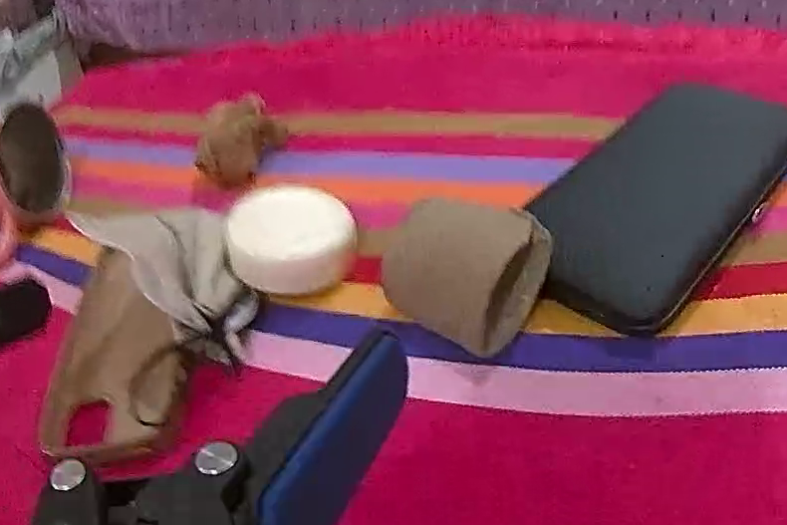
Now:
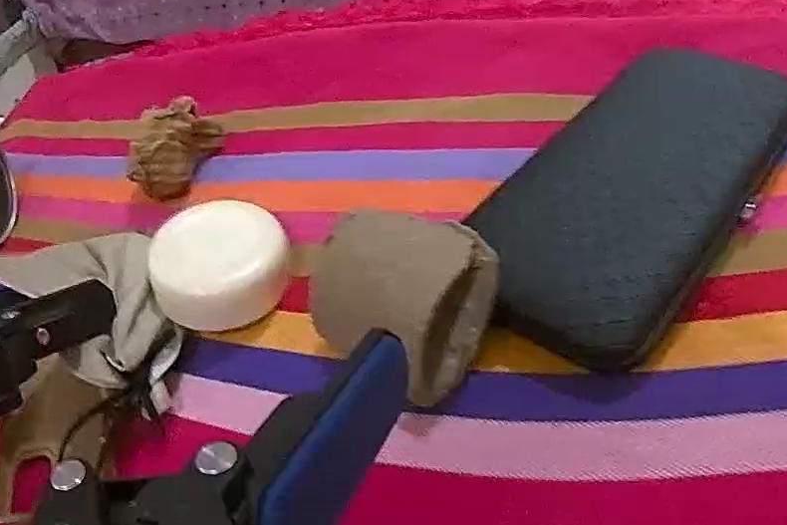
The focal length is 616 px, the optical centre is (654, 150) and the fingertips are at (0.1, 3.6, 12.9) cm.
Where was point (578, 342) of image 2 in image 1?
[614, 310]
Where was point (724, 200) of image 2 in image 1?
[737, 205]
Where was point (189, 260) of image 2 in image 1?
[267, 232]
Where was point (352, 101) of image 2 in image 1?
[408, 112]
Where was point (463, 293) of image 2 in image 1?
[521, 265]
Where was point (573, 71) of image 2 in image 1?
[607, 98]
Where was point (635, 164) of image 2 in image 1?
[662, 174]
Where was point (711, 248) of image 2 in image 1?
[725, 243]
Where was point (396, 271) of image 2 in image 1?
[462, 246]
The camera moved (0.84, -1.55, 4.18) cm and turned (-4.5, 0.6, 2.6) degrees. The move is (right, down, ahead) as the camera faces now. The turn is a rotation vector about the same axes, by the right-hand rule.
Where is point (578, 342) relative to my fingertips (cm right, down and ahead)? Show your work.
In image 1: (614, 310)
Lens distortion: small
With the camera's turn undone = (614, 310) rotated by (4.5, -0.6, -2.6) degrees = (614, 261)
Disparity in y = 261 - 342 = -81 px
Pixels from centre = 261 - 150 = 111 px
Depth = (focal length * move down - pixels from centre * move ahead) / disparity = (616 * (-1.55) - 111 * 4.18) / (-81) = (-954.8 - 463.98) / (-81) = -1418.78 / (-81) = 17.5 cm
Right of the camera ~ -2.2 cm
Down from the camera ~ 5.7 cm
From the fingertips = (right, down, depth) - fingertips = (-2.2, 5.7, 17.5) - (0.1, 3.6, 12.9) = (-2.3, 2.1, 4.6) cm
Would closing now pinch that exact spot? no
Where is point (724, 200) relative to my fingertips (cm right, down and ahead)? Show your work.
In image 1: (737, 205)
Lens distortion: small
With the camera's turn undone = (737, 205) rotated by (4.5, -0.6, -2.6) degrees = (731, 153)
Disparity in y = 153 - 200 = -47 px
Pixels from centre = 153 - 150 = 3 px
Depth = (focal length * move down - pixels from centre * move ahead) / disparity = (616 * (-1.55) - 3 * 4.18) / (-47) = (-954.8 - 12.54) / (-47) = -967.34 / (-47) = 20.6 cm
Right of the camera = (x - centre x) * depth / focal length = (724 - 654) * 20.6 / 616 = 2.3 cm
Down from the camera = (y - centre y) * depth / focal length = (200 - 150) * 20.6 / 616 = 1.7 cm
From the fingertips = (right, down, depth) - fingertips = (2.3, 1.7, 20.6) - (0.1, 3.6, 12.9) = (2.2, -1.9, 7.7) cm
Would closing now pinch that exact spot? no
